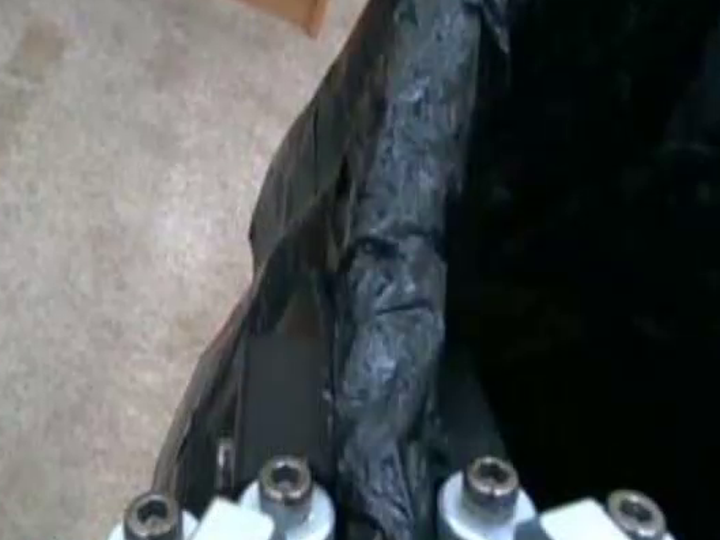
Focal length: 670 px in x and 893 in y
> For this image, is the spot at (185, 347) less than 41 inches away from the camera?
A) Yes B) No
A) Yes
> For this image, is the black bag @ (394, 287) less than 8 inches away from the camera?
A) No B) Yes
B) Yes
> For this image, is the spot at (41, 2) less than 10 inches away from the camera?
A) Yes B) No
B) No
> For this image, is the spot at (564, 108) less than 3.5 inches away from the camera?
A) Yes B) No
B) No
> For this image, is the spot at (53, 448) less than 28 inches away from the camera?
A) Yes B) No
A) Yes
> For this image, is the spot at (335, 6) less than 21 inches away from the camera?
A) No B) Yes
A) No
